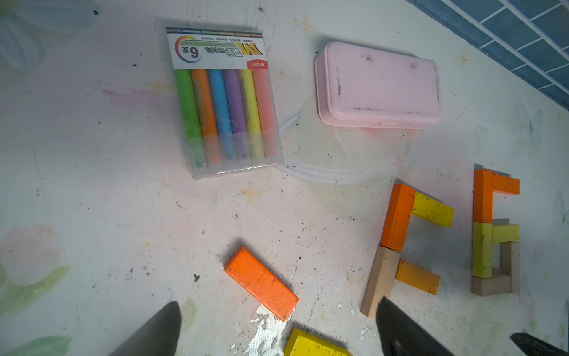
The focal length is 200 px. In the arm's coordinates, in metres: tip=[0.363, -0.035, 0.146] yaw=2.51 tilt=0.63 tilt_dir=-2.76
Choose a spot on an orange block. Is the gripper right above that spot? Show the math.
Orange block: pixel (246, 270)
Where the gripper would land: (235, 246)
Error right in the picture ≈ 0.009 m
Error up in the picture ≈ -0.021 m
Picture right, in the arm's axes = (cos(yaw), sin(yaw)) = (cos(2.51), sin(2.51)) = (-0.807, 0.590)
Picture up, in the arm's axes = (-sin(yaw), cos(yaw)) = (-0.590, -0.807)
Move = error right × picture right + error up × picture up = 0.009 × (-0.807, 0.590) + (-0.021) × (-0.590, -0.807) = (0.005, 0.022) m
Goal = tip + move = (0.363, -0.035) + (0.005, 0.022) = (0.368, -0.013) m
Length of the move = √(0.005² + 0.022²) = 0.023 m
Lined up (within 0.02 m)? 0.023 ≥ 0.02, so no
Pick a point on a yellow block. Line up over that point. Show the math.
Yellow block: pixel (429, 209)
Where the gripper would land: (235, 246)
Error right in the picture ≈ 0.289 m
Error up in the picture ≈ 0.033 m
Picture right, in the arm's axes = (cos(yaw), sin(yaw)) = (cos(2.51), sin(2.51)) = (-0.807, 0.590)
Picture up, in the arm's axes = (-sin(yaw), cos(yaw)) = (-0.590, -0.807)
Move = error right × picture right + error up × picture up = 0.289 × (-0.807, 0.590) + 0.033 × (-0.590, -0.807) = (-0.253, 0.144) m
Goal = tip + move = (0.363, -0.035) + (-0.253, 0.144) = (0.110, 0.109) m
Length of the move = √((-0.253)² + 0.144²) = 0.291 m
Already lined up (within 0.02 m)? 0.291 ≥ 0.02, so no
